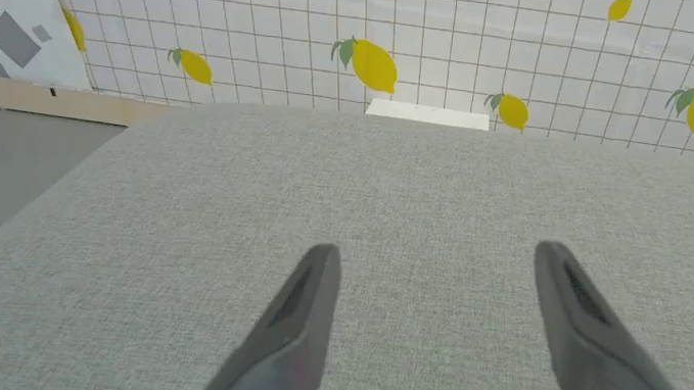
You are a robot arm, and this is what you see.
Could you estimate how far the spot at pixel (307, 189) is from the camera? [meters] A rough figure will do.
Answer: 0.31
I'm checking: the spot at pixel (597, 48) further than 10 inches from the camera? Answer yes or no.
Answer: Yes.
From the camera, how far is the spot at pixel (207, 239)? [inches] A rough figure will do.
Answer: 11
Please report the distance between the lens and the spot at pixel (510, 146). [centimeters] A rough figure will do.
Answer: 34
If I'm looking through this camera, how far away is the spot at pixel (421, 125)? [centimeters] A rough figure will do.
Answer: 39
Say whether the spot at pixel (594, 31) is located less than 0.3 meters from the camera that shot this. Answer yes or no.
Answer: No.
